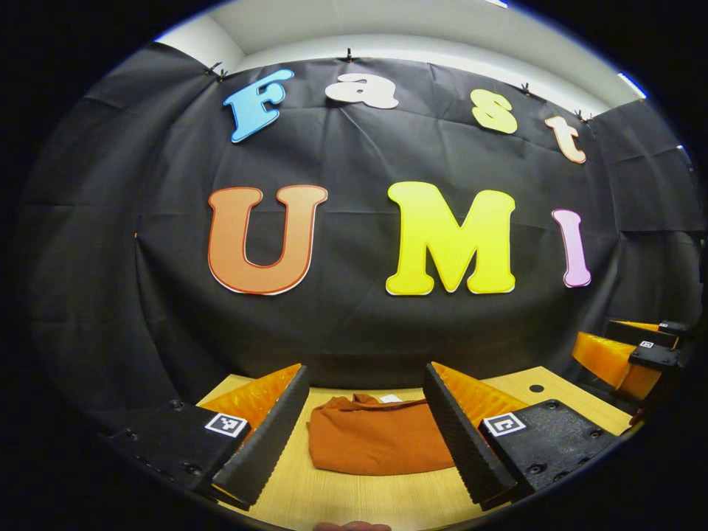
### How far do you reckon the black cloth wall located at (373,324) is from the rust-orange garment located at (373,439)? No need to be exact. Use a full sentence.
The segment joining the black cloth wall located at (373,324) and the rust-orange garment located at (373,439) has a length of 12 in.

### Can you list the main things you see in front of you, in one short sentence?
I see a folded rust-orange cloth, gripper fingers with square black-and-white markers, colourful letters and a black backdrop.

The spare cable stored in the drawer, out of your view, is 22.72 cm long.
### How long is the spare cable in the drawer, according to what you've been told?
22.72 cm

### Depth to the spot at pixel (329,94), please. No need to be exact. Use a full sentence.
From the viewpoint of this photo, the spot at pixel (329,94) is 21 in away.

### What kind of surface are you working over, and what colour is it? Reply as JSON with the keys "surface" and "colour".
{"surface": "wooden table", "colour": "light tan"}

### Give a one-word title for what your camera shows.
Workspace

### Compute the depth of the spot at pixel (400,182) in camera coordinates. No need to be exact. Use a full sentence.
Seen from the camera, the spot at pixel (400,182) lies at a depth of 21 in.

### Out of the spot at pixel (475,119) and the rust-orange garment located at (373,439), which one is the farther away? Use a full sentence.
Given the spot at pixel (475,119) and the rust-orange garment located at (373,439), the farther one from the lens is the spot at pixel (475,119).

